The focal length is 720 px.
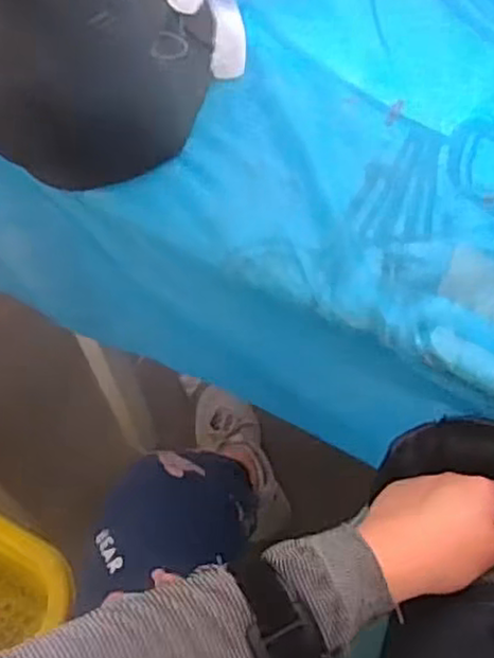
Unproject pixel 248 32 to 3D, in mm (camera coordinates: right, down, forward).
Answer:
(2, -268, 646)

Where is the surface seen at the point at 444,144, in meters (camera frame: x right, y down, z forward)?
(0.161, -0.150, 0.571)

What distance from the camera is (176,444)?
4.257 feet

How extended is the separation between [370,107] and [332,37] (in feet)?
0.310

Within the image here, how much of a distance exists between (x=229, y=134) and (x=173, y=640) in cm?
38.1

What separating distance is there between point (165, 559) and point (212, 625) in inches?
10.54

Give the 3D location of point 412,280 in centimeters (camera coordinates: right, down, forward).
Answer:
(11.9, -3.5, 50.5)

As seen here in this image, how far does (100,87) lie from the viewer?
464 mm

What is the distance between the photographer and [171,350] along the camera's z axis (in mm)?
723

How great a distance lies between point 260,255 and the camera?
1.703ft

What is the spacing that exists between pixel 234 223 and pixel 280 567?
249 mm

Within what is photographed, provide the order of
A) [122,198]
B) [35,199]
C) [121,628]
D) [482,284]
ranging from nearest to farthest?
1. [121,628]
2. [482,284]
3. [122,198]
4. [35,199]

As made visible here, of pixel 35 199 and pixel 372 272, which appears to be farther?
pixel 35 199

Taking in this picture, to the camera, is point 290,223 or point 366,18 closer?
point 290,223

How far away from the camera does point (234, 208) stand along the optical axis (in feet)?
1.774

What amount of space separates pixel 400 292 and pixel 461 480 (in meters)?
0.134

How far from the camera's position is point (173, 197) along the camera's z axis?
1.782 ft

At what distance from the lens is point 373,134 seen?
1.906 ft

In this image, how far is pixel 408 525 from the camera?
45.6 centimetres

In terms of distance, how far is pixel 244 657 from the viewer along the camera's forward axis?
38.1 cm

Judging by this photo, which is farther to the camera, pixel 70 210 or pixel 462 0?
pixel 462 0

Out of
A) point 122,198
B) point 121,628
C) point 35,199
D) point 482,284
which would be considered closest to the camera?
point 121,628

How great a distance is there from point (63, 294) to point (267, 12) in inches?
13.12
